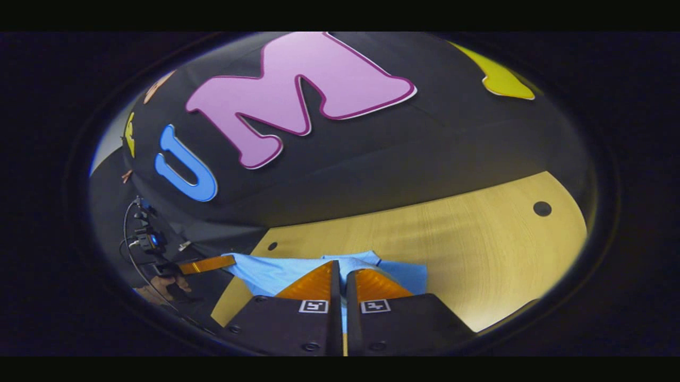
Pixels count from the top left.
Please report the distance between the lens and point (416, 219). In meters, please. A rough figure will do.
Its depth is about 0.39m.

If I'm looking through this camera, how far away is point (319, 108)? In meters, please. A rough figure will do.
The depth is 0.21m.

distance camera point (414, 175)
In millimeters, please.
Point (414, 175) sits about 326mm away.

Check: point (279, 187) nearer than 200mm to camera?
No

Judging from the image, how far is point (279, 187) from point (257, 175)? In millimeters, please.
I get 70mm.

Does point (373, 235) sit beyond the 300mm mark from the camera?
Yes

